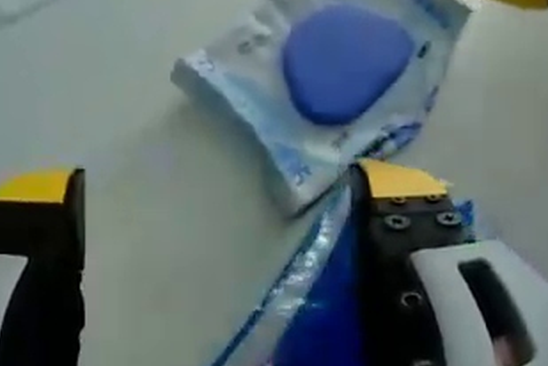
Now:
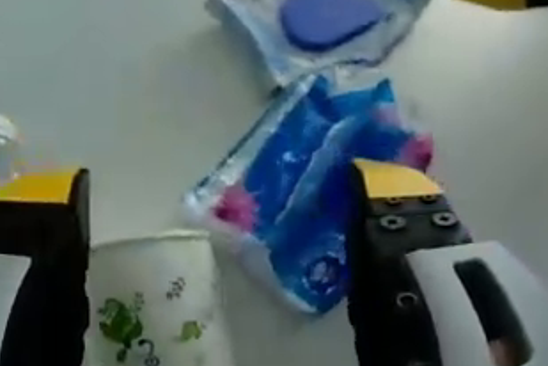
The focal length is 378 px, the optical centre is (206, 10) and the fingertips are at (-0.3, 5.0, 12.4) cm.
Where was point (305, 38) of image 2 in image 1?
[322, 107]
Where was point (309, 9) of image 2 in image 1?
[320, 57]
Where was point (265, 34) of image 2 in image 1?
[264, 111]
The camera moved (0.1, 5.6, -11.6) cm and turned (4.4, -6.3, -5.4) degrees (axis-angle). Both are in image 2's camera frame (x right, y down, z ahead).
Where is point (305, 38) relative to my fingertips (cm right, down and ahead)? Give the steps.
Match in image 1: (322, 107)
Lens distortion: small
With the camera's turn undone = (322, 107) rotated by (-4.4, 6.3, 5.4) degrees = (361, 157)
Shift in y = 157 − 38 = 119 px
Pixels from centre = 157 − 10 = 147 px
Depth = (focal length × move down − pixels from centre × move ahead) / shift = (378 × 5.6 − 147 × (-11.6)) / 119 = (2116.8 − (-1705.2)) / 119 = 3822 / 119 = 32.1 cm
Right of the camera ≈ 8.7 cm
Down from the camera ≈ 2.4 cm
From the fingertips = (right, down, depth) − fingertips = (8.7, 2.4, 32.1) − (-0.3, 5.0, 12.4) = (9.0, -2.6, 19.7) cm
Between the fingers? no
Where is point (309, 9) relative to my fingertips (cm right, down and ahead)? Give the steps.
Match in image 1: (320, 57)
Lens distortion: small
With the camera's turn undone = (320, 57) rotated by (-4.4, 6.3, 5.4) degrees = (362, 103)
Shift in y = 103 − 9 = 94 px
Pixels from centre = 103 − 10 = 93 px
Depth = (focal length × move down − pixels from centre × move ahead) / shift = (378 × 5.6 − 93 × (-11.6)) / 94 = (2116.8 − (-1078.8)) / 94 = 3195.6 / 94 = 34.0 cm
Right of the camera ≈ 9.5 cm
Down from the camera ≈ 0.0 cm
From the fingertips = (right, down, depth) − fingertips = (9.5, 0.0, 34.0) − (-0.3, 5.0, 12.4) = (9.8, -5.0, 21.6) cm
Between the fingers? no
